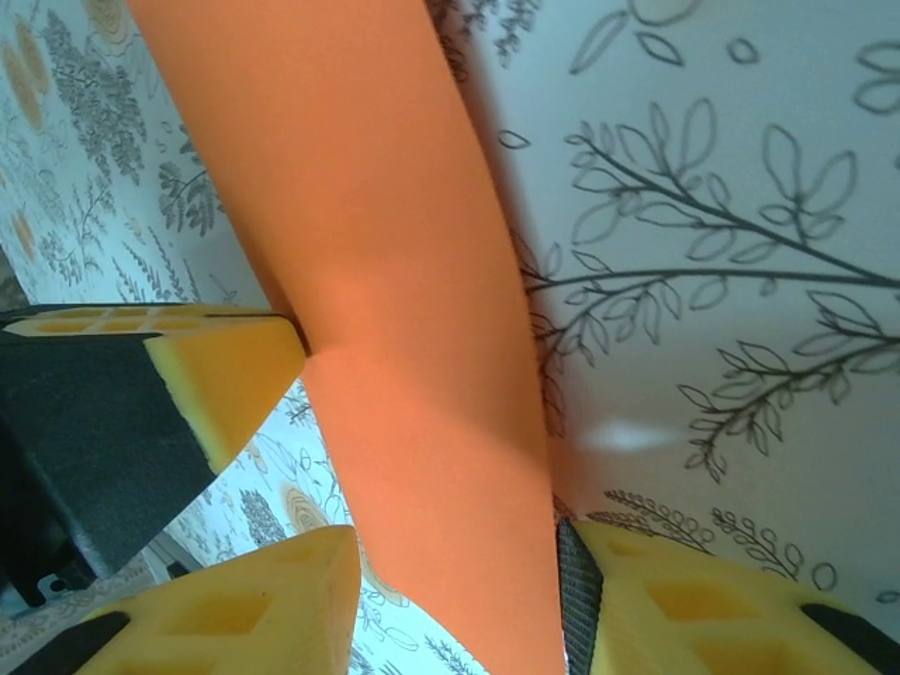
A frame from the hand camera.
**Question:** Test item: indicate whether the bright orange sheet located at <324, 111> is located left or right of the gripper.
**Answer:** left

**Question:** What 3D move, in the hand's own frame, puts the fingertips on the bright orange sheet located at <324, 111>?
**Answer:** 1.0 inches left, 2.6 inches up, 1.7 inches forward

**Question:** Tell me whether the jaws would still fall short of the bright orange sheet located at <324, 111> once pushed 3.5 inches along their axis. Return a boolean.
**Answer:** false

